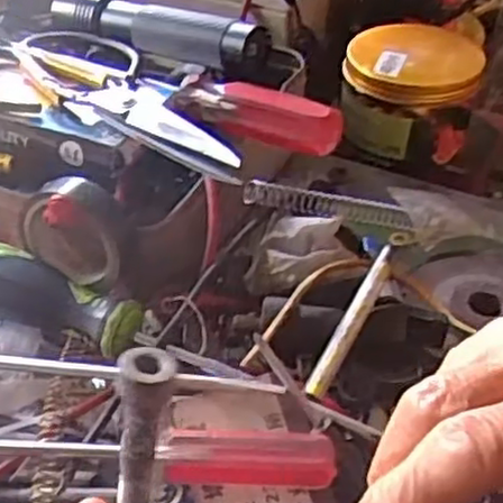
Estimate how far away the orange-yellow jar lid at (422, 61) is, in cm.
49.9
